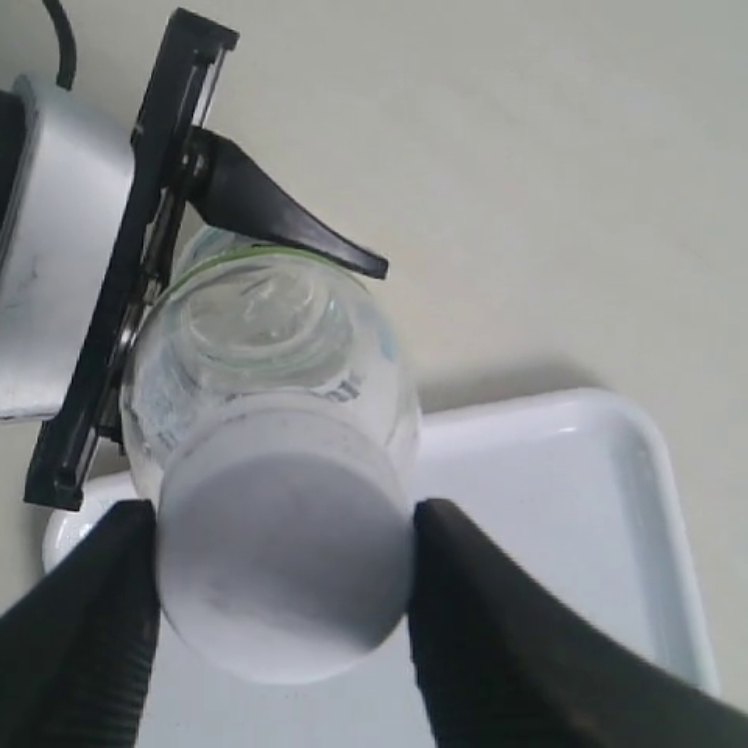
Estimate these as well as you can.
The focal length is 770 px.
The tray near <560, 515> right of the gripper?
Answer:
Yep
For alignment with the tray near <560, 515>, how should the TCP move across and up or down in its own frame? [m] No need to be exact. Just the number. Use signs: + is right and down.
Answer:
0.12, 0.11
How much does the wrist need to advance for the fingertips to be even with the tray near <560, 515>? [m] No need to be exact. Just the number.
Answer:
0.18
